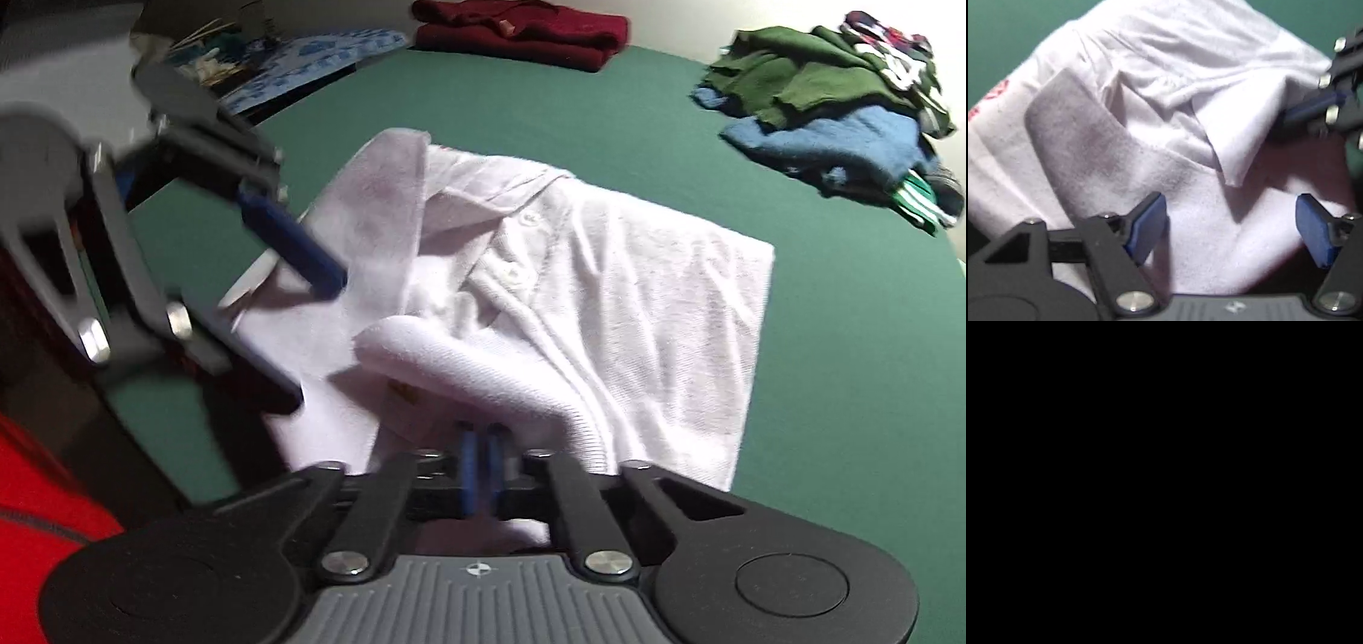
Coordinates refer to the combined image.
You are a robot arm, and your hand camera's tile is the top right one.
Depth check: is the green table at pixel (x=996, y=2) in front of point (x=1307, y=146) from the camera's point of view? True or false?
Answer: false
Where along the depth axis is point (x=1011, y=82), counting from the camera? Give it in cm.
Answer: about 18.5 cm
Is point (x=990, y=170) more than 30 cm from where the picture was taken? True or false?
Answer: false
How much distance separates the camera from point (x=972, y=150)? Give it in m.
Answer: about 0.168 m
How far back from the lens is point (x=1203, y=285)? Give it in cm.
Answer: about 16.5 cm
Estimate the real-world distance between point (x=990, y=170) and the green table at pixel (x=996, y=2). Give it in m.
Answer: about 0.226 m
